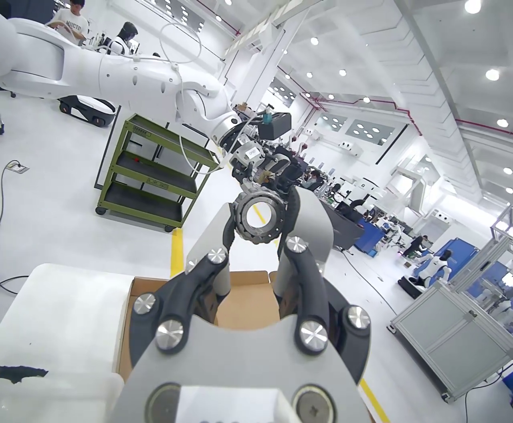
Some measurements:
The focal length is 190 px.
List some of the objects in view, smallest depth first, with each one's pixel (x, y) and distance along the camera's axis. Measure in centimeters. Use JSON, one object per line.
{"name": "white humanoid robot", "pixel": [308, 365], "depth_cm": 5.1}
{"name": "brown cardboard box", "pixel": [251, 303], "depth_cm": 57.0}
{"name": "green utility cart", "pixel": [116, 196], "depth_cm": 148.9}
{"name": "white humanoid robot", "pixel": [414, 286], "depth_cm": 364.6}
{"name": "blue partition panel", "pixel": [372, 234], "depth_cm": 409.3}
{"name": "white humanoid robot", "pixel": [394, 233], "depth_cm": 597.5}

